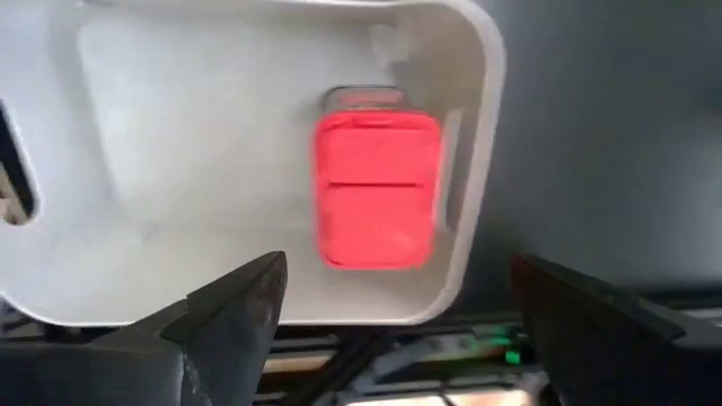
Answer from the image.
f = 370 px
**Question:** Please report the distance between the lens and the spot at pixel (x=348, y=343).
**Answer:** roughly 299 millimeters

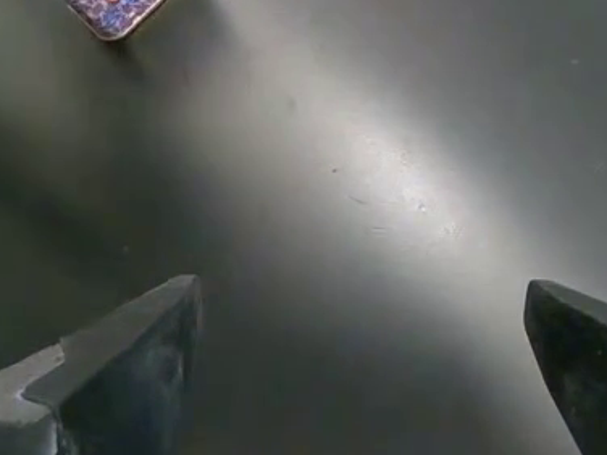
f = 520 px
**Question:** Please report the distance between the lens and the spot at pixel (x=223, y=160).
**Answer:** roughly 246 millimeters

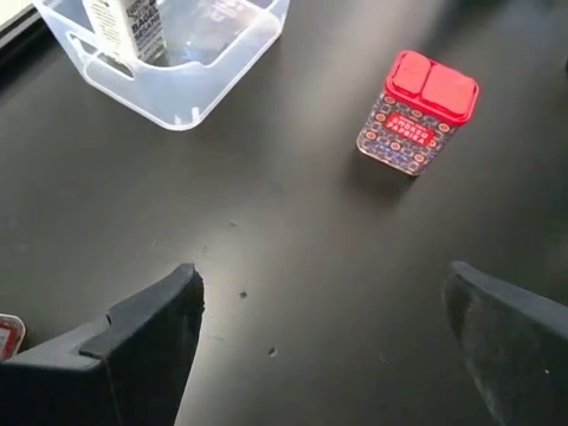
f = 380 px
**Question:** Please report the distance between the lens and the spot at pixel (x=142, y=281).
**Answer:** roughly 287 millimeters

